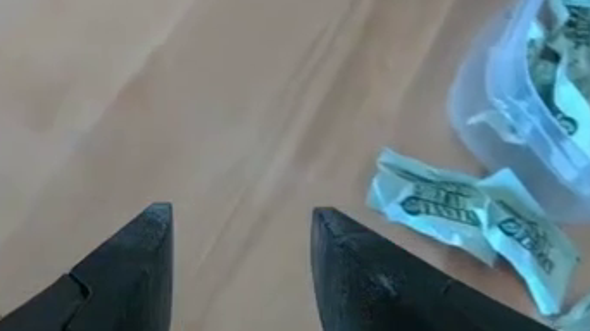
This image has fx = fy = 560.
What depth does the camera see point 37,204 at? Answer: 17.1 cm
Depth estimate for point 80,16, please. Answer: 19.0 cm
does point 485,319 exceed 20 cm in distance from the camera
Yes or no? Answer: No
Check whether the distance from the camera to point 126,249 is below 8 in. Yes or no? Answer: Yes
